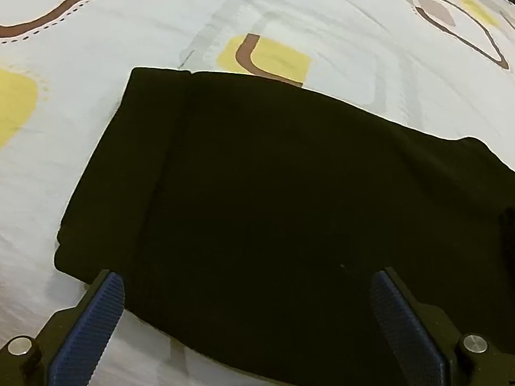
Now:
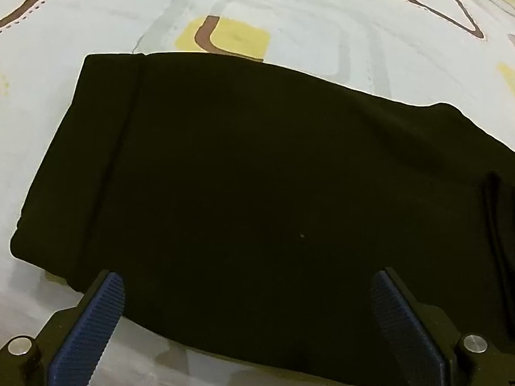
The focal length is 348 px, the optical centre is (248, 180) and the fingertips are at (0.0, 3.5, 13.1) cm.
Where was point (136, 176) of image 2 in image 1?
[184, 198]
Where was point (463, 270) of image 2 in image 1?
[482, 303]
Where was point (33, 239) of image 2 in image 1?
[78, 254]
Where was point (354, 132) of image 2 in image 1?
[391, 165]
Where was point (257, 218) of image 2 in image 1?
[299, 247]
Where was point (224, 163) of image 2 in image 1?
[270, 191]
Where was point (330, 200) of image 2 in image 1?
[366, 232]
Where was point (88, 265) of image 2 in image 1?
[133, 284]
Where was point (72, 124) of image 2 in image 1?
[117, 138]
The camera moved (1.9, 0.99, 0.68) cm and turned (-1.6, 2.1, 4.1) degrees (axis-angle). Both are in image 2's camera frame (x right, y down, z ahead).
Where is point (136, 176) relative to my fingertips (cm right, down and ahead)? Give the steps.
Match in image 1: (184, 198)
Lens distortion: too large to triangulate
Depth by eye ≈ 18.9 cm
Right of the camera ≈ -6.3 cm
Down from the camera ≈ -0.2 cm
Offset = (right, down, depth) − fingertips = (-6.3, -0.2, 18.9) − (0.0, 3.5, 13.1) = (-6.3, -3.7, 5.8) cm
Is that point where the fingertips would close? no
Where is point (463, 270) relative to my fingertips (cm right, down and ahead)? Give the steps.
Match in image 1: (482, 303)
Lens distortion: too large to triangulate
Depth by eye ≈ 19.9 cm
Right of the camera ≈ 14.8 cm
Down from the camera ≈ 6.1 cm
Offset = (right, down, depth) − fingertips = (14.8, 6.1, 19.9) − (0.0, 3.5, 13.1) = (14.8, 2.6, 6.8) cm
Is that point where the fingertips would close? no
